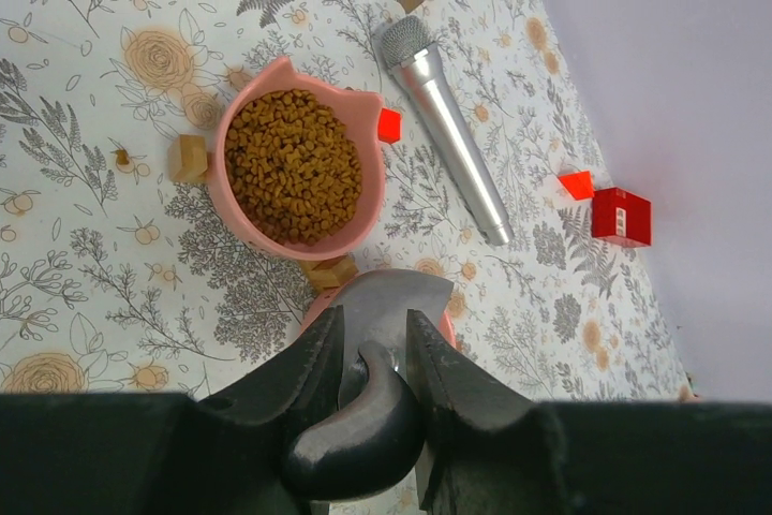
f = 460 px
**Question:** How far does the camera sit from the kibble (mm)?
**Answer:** 310 millimetres.

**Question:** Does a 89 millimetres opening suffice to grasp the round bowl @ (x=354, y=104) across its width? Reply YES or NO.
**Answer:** NO.

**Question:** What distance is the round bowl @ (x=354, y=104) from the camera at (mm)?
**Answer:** 333 millimetres.

